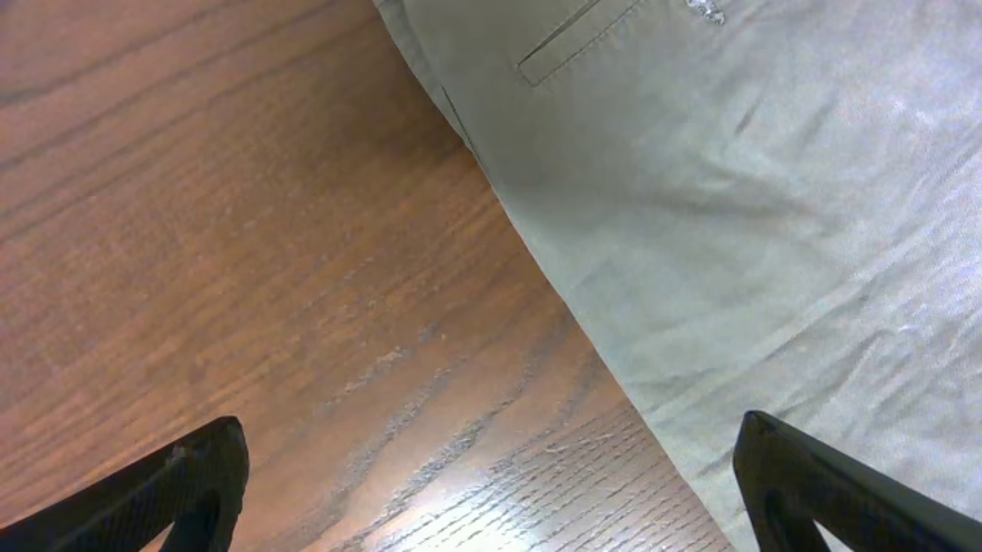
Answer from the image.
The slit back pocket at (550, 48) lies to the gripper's right.
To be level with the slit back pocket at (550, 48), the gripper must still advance 13.7 centimeters.
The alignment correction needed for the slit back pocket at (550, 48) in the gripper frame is 2.3 centimeters right and 7.1 centimeters up.
